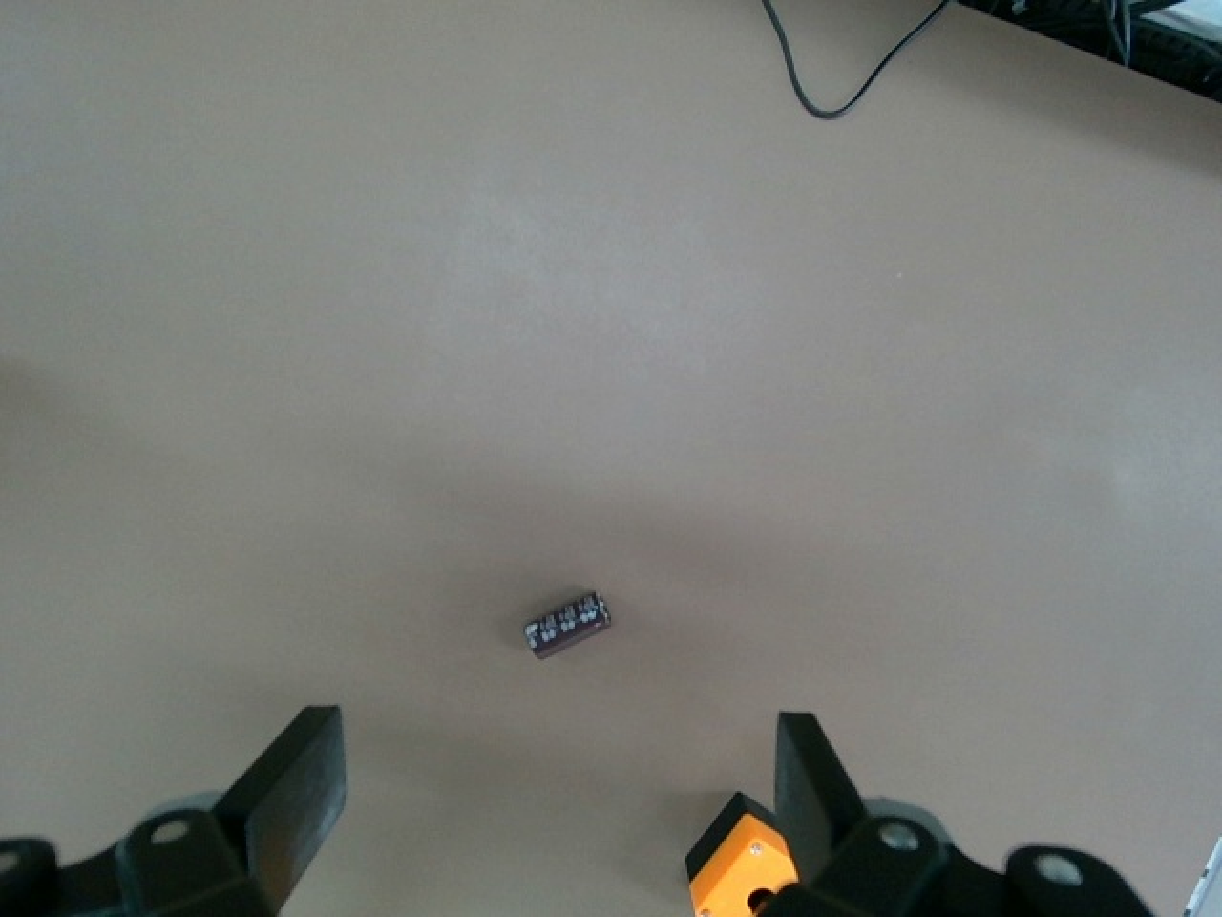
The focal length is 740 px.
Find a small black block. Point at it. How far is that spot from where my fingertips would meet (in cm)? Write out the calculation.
Where the fingertips would meet: at (567, 730), depth ≈ 16.4 cm
Small black block: at (571, 623), depth ≈ 55.9 cm
Ahead = object depth - fingertip depth = 55.9 - 16.4 = 39.5 cm
Right of the fingertips ≈ -2.2 cm
Down from the fingertips ≈ 6.3 cm
Straight-line distance = sqrt(ahead^2 + right^2 + down^2) = sqrt(39.5^2 + (-2.2)^2 + 6.3^2) = 40.1 cm
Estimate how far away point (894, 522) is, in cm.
58.4
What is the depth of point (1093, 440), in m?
0.58
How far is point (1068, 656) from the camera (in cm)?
60.4
